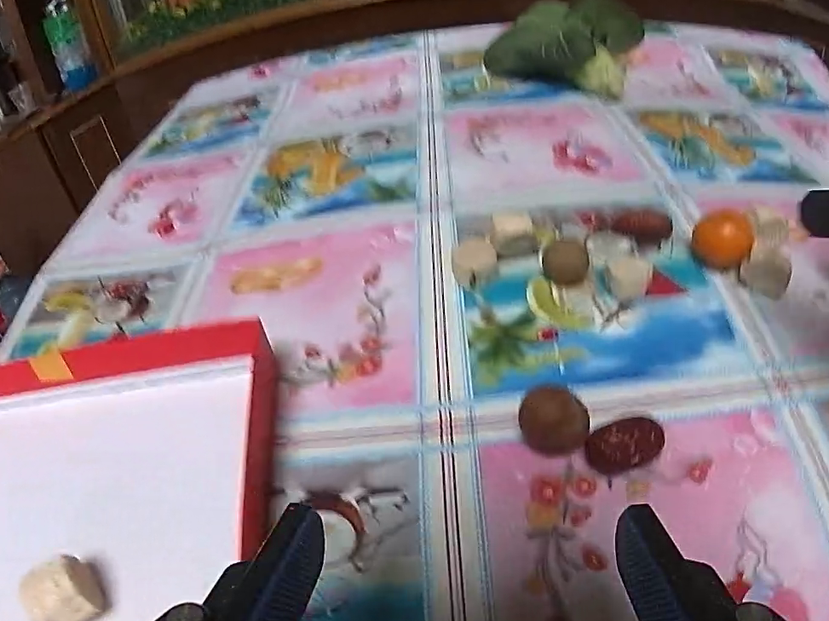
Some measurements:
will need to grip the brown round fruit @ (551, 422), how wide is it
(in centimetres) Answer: It measures about 2.5 cm.
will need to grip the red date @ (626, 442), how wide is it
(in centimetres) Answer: It measures about 2.0 cm.
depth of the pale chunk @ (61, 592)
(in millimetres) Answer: The pale chunk @ (61, 592) sits about 129 mm away.
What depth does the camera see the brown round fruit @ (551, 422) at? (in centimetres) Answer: It's about 17.9 cm away.
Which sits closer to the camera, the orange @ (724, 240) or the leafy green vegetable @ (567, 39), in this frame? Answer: That would be the orange.
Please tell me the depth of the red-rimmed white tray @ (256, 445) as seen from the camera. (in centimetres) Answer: About 17.6 cm.
